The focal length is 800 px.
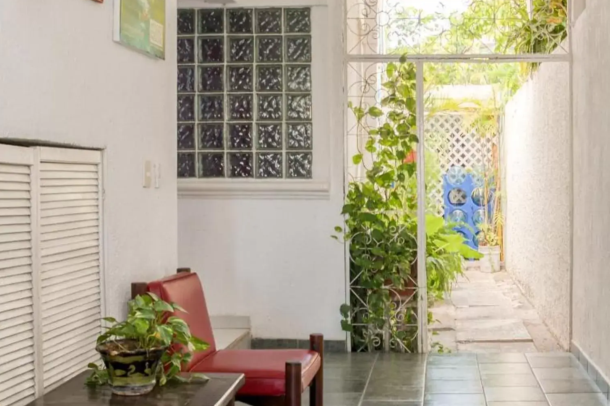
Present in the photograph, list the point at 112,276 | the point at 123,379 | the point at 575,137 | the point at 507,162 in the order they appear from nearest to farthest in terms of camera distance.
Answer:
the point at 123,379, the point at 112,276, the point at 575,137, the point at 507,162

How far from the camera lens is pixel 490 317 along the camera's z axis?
6.85 metres

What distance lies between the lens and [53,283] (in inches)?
115

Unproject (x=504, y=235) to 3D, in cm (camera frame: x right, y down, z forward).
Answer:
(242, 39, 953)

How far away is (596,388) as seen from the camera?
4.38 metres

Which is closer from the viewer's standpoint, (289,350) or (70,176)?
(70,176)

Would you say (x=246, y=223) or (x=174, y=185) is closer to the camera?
(x=174, y=185)

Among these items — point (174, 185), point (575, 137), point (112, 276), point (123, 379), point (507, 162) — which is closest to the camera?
point (123, 379)

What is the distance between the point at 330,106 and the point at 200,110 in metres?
0.90

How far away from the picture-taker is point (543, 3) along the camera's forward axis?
5.48 m

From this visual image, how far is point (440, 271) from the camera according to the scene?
22.1ft

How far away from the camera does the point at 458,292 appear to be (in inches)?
325

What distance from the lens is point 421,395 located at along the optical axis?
4425mm

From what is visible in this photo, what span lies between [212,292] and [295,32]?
189 centimetres

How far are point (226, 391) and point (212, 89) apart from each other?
3114mm

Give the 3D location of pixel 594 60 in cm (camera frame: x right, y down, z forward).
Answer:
(167, -82, 442)

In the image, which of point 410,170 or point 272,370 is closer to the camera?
point 272,370

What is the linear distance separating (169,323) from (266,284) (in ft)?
8.69

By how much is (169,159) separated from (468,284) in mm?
5450

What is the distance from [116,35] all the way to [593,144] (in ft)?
8.96

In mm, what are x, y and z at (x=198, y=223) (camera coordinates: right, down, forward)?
(-729, 137, 5681)

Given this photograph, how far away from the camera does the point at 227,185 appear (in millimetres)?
5579

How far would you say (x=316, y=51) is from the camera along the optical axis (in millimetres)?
5413
